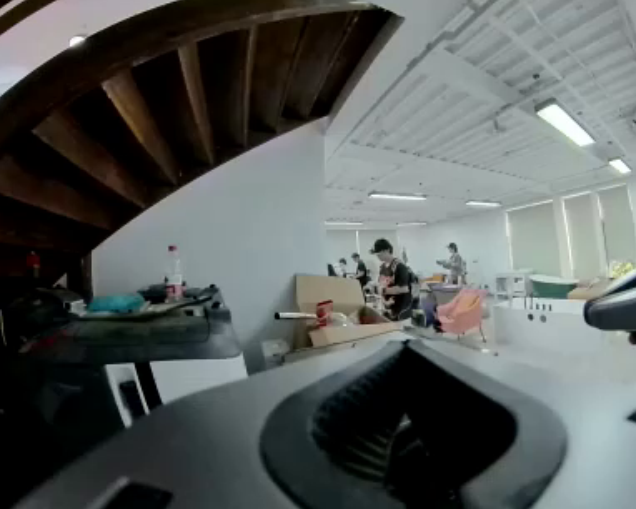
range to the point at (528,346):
2.74 m.
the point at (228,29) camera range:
0.69 m.
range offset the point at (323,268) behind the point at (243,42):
1.37 m.
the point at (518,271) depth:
5.06 m.
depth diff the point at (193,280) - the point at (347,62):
0.43 m.
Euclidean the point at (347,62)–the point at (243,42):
0.90 m.
